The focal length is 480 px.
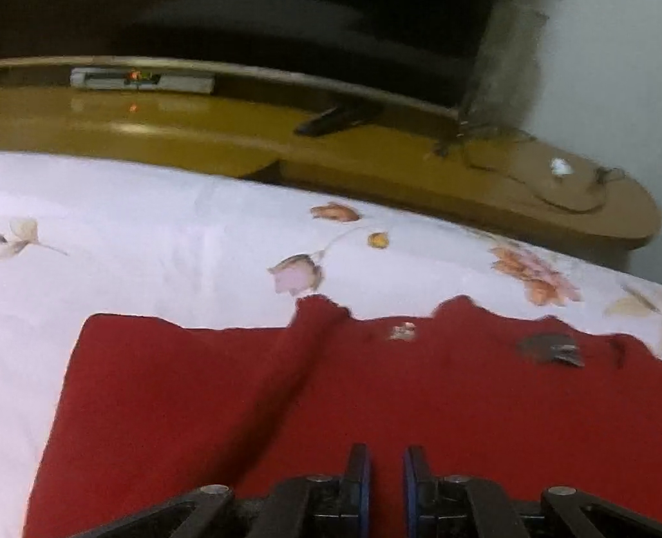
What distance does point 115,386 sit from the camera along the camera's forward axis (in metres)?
0.17

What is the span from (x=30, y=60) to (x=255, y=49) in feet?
1.41

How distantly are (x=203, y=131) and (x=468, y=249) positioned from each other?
451 millimetres

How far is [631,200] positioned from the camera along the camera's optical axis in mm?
796

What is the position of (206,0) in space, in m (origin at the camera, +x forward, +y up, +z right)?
(0.637, 0.409, -0.197)

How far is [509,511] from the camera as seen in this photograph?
0.258 ft

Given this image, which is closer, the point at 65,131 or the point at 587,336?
the point at 587,336

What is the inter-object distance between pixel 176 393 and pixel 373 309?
0.393ft

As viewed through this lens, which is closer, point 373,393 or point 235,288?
point 373,393

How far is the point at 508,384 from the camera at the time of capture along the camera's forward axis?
0.21m

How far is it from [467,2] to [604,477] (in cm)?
65.0

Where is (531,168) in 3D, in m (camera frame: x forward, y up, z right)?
(0.762, 0.179, 0.332)

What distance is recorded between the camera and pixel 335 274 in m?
0.28

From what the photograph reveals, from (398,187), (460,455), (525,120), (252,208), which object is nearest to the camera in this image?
(460,455)

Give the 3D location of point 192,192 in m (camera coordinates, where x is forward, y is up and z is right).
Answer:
(0.322, 0.053, -0.095)

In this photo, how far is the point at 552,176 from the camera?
755 millimetres

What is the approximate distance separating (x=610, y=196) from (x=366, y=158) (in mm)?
473

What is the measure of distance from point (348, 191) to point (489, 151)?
30.6 centimetres

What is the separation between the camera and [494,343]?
0.24 meters

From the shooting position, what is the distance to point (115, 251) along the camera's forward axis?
0.845ft

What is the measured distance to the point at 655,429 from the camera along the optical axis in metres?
0.20

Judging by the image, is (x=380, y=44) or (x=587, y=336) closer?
(x=587, y=336)

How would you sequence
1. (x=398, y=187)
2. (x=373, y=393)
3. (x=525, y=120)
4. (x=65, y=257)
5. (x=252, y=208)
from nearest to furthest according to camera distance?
(x=373, y=393) → (x=65, y=257) → (x=252, y=208) → (x=398, y=187) → (x=525, y=120)
